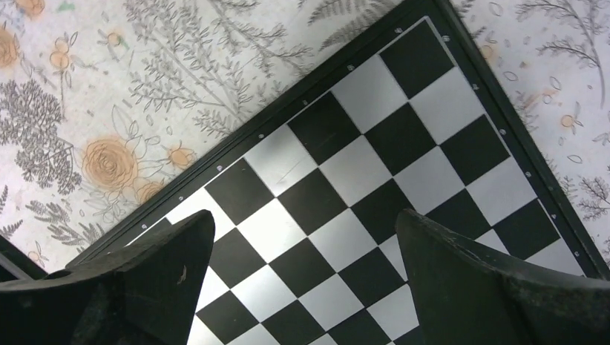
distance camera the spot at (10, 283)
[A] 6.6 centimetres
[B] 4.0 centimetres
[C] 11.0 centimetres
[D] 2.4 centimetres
A
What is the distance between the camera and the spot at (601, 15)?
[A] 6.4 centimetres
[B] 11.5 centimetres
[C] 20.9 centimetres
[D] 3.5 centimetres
C
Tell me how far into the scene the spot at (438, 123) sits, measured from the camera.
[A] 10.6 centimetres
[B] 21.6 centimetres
B
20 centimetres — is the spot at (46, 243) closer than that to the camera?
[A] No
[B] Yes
A
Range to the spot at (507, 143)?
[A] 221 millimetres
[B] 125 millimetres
A
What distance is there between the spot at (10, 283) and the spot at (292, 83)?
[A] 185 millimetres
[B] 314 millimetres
A
